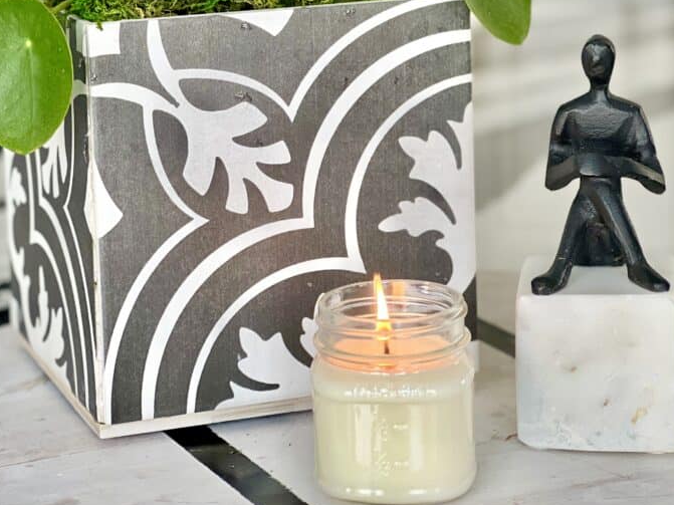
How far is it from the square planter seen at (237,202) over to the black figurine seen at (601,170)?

Around 18 centimeters.

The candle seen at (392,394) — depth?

Around 94 centimeters.

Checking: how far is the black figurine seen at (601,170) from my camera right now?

Around 101 centimeters.

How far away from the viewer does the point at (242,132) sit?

Around 104 centimeters.

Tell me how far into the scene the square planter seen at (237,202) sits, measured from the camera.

Around 104 centimeters.

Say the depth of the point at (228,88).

Around 103 centimeters.

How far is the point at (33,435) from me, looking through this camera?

Around 104 centimeters.

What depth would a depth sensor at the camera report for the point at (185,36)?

Around 102 centimeters.

